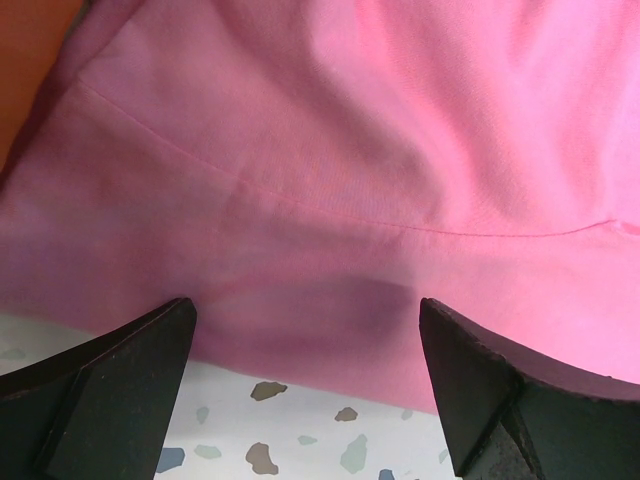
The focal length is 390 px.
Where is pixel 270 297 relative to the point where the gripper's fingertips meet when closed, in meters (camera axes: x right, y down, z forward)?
(-0.014, -0.003, 0.004)

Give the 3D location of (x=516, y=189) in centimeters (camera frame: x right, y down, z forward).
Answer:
(7.5, -2.1, 15.4)

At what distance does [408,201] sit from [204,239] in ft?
0.256

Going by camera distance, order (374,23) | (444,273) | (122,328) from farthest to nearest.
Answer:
(444,273) → (374,23) → (122,328)

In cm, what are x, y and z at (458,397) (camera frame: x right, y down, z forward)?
(3.7, 4.3, 10.8)

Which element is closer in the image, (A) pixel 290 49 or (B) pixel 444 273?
(A) pixel 290 49

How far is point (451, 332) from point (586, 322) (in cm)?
11.0

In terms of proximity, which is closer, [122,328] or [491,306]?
[122,328]

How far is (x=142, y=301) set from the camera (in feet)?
0.482

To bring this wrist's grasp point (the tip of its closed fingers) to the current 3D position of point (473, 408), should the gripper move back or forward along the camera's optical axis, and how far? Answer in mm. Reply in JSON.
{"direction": "back", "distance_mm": 51}

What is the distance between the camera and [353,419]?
0.576ft

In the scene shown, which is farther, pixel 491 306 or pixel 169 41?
pixel 491 306

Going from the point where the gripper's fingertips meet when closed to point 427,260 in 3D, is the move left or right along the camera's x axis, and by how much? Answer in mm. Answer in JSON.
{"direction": "right", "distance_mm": 49}

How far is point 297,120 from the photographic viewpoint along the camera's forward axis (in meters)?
0.138

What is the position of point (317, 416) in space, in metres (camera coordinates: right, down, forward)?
(-0.004, 0.077, 0.172)

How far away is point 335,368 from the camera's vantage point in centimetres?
16.7

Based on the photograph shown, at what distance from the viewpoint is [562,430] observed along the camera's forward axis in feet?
0.202

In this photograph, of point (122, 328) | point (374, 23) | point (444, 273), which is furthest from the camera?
point (444, 273)

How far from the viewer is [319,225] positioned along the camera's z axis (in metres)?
0.147

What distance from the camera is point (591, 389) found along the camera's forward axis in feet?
0.214

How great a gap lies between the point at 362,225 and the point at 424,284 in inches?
1.48

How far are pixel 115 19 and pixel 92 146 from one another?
0.041 metres

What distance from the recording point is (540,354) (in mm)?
91

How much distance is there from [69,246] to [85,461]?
0.083 m

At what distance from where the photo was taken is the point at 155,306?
0.148 metres

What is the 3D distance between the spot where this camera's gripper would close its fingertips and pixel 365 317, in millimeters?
29
